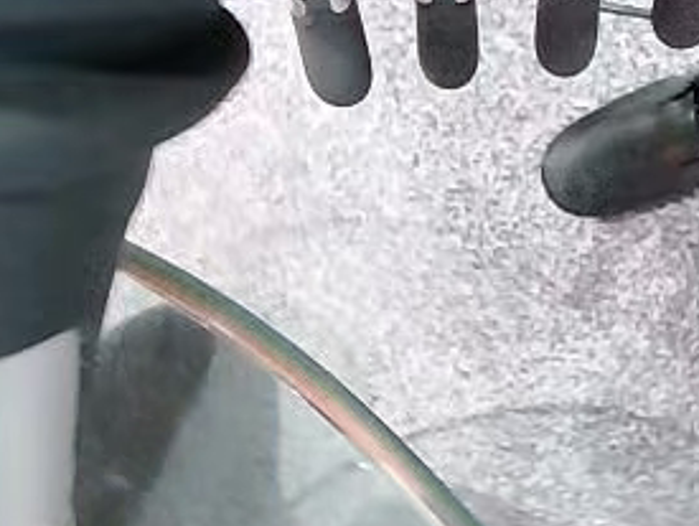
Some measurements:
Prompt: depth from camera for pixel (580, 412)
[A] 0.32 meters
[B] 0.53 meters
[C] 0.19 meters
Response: [B] 0.53 meters

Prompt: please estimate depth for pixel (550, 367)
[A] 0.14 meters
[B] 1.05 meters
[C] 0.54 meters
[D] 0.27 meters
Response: [C] 0.54 meters

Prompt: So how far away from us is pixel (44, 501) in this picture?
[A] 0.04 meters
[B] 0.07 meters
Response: [B] 0.07 meters

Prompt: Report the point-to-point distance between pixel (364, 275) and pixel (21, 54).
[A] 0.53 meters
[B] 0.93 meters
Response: [A] 0.53 meters

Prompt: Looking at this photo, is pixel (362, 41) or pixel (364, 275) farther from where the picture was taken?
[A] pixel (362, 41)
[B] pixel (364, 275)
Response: [B] pixel (364, 275)

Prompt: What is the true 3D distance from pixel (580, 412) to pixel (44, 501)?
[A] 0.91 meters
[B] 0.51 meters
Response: [B] 0.51 meters

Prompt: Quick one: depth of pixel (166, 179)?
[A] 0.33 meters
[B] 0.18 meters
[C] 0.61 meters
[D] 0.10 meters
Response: [C] 0.61 meters

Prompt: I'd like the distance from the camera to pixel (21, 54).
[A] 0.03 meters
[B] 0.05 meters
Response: [B] 0.05 meters

